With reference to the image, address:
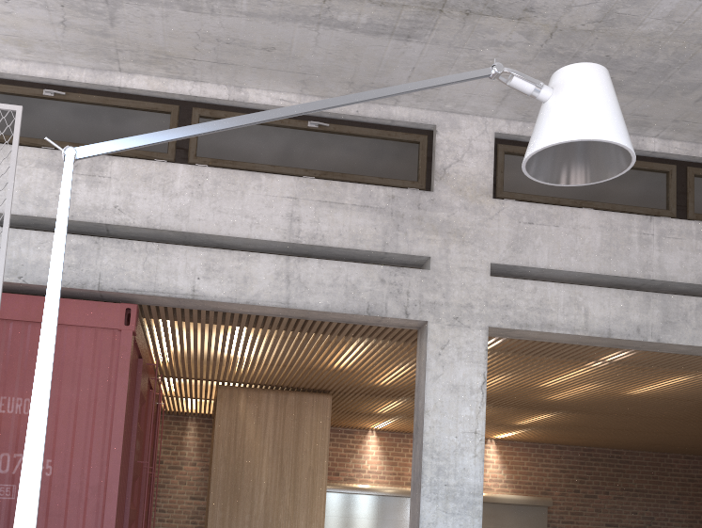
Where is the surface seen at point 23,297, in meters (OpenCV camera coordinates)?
(-2.62, 0.26, 6.54)

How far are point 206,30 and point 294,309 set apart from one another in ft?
7.23

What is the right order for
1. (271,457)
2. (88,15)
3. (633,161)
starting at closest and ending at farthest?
1. (633,161)
2. (88,15)
3. (271,457)

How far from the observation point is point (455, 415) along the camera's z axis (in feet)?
22.3

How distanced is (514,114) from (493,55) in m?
0.95

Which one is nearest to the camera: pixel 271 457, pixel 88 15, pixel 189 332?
pixel 88 15

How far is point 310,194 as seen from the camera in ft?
23.4

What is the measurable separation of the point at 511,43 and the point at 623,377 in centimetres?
405

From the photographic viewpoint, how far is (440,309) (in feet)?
23.1

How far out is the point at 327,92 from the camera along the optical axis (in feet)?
24.1

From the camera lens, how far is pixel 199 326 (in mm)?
8598

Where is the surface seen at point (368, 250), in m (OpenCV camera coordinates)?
(0.15, -0.10, 7.10)

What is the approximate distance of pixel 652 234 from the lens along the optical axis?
760 centimetres

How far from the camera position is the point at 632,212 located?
25.3 ft

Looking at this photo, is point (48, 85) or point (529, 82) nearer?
point (529, 82)

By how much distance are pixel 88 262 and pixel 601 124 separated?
4.47 m

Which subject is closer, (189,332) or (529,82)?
(529,82)

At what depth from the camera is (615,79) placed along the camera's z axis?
7009mm

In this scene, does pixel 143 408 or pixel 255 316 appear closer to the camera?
pixel 255 316

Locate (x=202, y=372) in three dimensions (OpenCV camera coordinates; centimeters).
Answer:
(-180, 129, 986)

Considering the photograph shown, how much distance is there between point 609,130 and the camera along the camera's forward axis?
11.2 feet

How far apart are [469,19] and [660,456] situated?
11.6 meters

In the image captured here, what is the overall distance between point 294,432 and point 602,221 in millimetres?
4760
